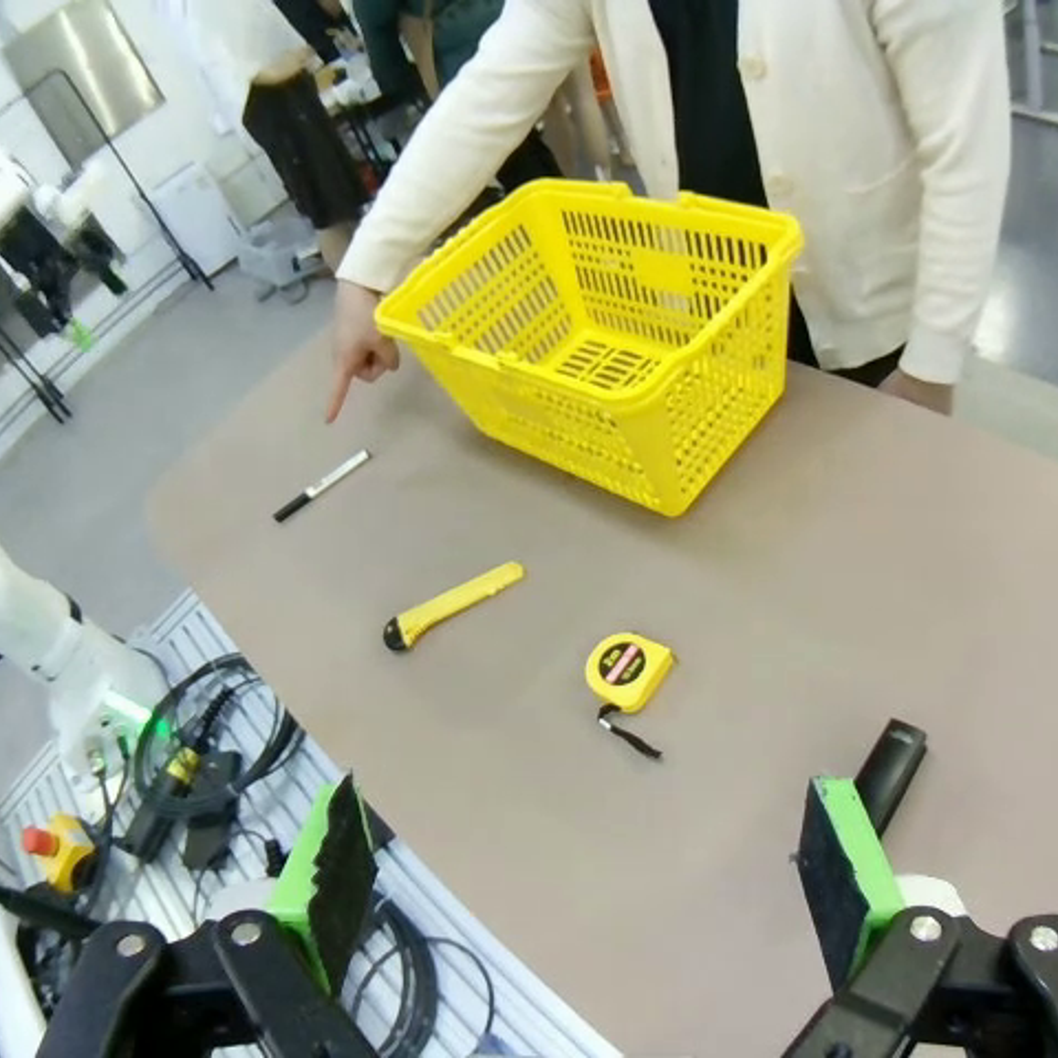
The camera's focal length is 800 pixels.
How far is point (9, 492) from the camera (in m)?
3.353
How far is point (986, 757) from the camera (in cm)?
50.5
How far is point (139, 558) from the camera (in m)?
2.554
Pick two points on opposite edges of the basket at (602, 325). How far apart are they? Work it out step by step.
True size ≈ 27.7 cm
Opposite edges: (532, 455), (648, 201)
Apparent size = √((648 − 532)² + (455 − 201)²) = 279 px
